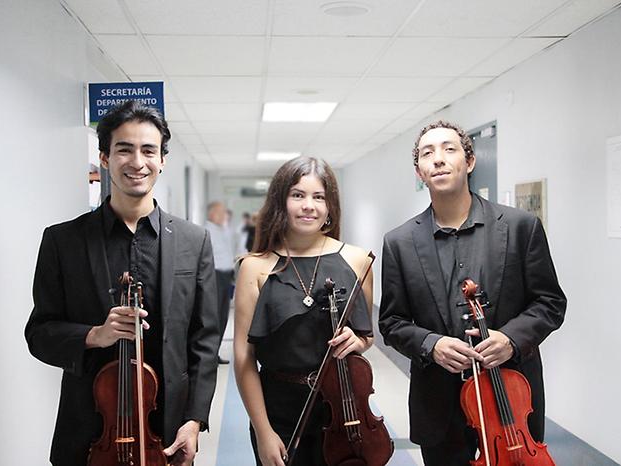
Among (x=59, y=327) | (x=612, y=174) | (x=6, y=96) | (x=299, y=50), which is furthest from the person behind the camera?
(x=299, y=50)

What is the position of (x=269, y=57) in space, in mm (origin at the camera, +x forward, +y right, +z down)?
(4333, -253, -1081)

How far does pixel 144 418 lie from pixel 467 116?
461cm

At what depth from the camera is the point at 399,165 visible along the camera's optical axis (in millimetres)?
8424

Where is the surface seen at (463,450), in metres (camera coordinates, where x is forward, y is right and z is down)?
(2.03, 0.44, 0.63)

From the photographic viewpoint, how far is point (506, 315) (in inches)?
78.8

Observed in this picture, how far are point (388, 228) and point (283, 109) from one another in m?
3.18

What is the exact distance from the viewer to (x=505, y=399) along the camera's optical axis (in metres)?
1.81

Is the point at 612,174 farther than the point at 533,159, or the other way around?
the point at 533,159

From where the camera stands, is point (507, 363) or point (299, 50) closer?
point (507, 363)

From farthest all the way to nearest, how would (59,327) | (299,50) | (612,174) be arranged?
(299,50) → (612,174) → (59,327)

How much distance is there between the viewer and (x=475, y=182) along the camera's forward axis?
5.78 metres

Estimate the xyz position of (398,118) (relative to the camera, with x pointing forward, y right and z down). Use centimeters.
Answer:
(696, 87, -113)

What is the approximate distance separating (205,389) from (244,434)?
2436 millimetres

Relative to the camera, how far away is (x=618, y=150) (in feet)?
11.1

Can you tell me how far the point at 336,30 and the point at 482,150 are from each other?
2222mm

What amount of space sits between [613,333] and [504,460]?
2.00 meters

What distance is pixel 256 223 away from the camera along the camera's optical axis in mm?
2184

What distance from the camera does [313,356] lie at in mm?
1941

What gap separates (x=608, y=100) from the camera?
11.5 feet

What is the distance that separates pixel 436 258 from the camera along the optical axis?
2028 mm

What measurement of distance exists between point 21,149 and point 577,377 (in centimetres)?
306

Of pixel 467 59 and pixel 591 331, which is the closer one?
pixel 591 331
